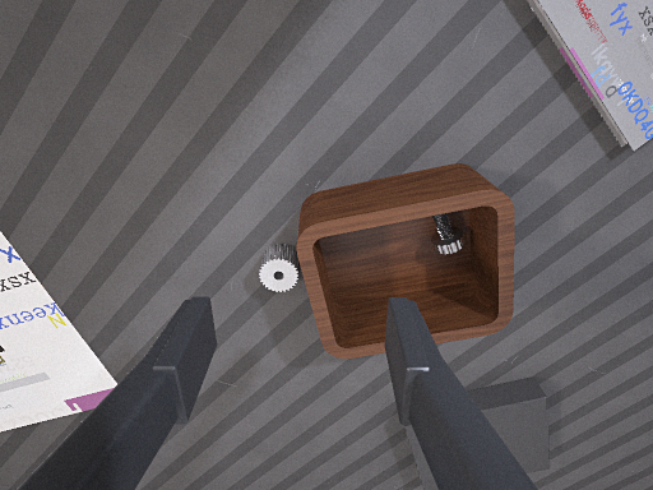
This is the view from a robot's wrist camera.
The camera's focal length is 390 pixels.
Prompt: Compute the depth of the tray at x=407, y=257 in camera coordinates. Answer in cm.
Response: 24.1 cm

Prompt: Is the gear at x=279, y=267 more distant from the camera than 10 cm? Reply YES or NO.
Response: YES

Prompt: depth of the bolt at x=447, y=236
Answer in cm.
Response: 22.0 cm

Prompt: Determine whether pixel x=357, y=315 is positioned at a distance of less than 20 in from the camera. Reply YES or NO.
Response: YES

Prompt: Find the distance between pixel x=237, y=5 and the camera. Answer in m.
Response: 0.182 m

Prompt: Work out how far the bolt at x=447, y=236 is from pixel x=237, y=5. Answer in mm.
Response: 158 mm

